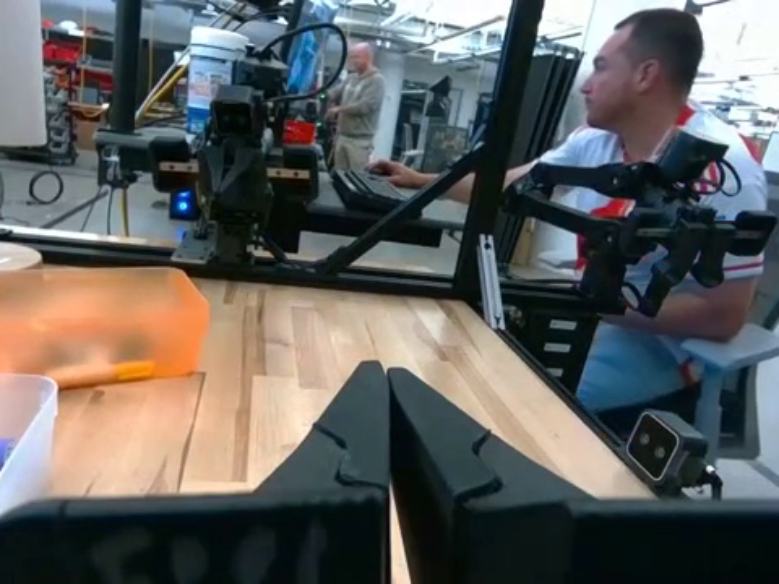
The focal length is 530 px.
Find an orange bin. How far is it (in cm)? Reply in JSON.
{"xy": [64, 318], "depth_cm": 41.1}
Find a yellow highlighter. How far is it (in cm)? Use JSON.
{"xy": [81, 375], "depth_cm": 42.5}
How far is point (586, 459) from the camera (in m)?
0.441
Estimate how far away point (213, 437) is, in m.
0.388
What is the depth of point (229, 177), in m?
0.578
